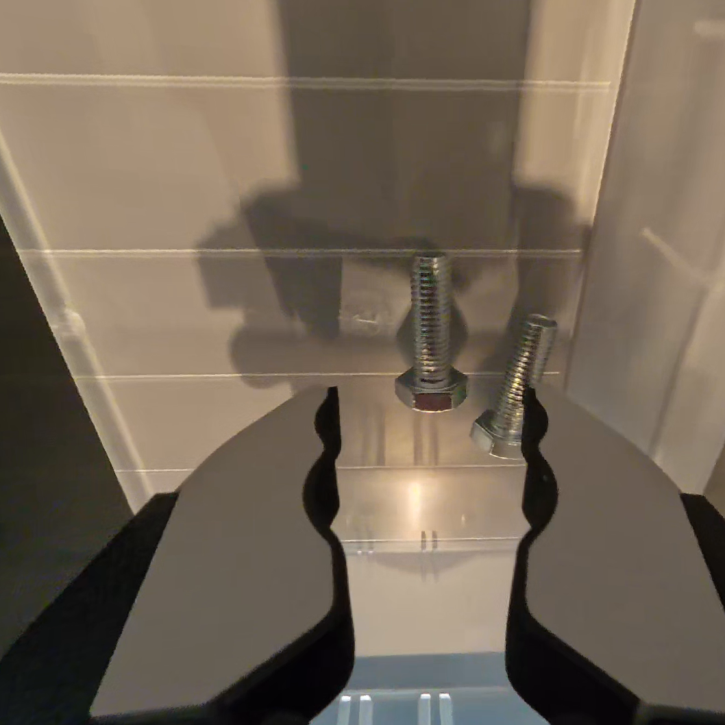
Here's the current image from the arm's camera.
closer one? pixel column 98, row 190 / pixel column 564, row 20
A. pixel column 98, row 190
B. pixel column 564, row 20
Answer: B.
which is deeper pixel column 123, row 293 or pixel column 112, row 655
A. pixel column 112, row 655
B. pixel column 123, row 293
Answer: B.
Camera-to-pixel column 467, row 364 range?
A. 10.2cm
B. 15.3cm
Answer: B.
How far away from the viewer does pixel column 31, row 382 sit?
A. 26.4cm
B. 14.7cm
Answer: B.
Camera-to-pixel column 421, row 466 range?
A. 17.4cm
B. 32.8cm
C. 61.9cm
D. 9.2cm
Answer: A.
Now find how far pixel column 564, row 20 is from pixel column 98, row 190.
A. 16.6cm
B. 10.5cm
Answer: B.
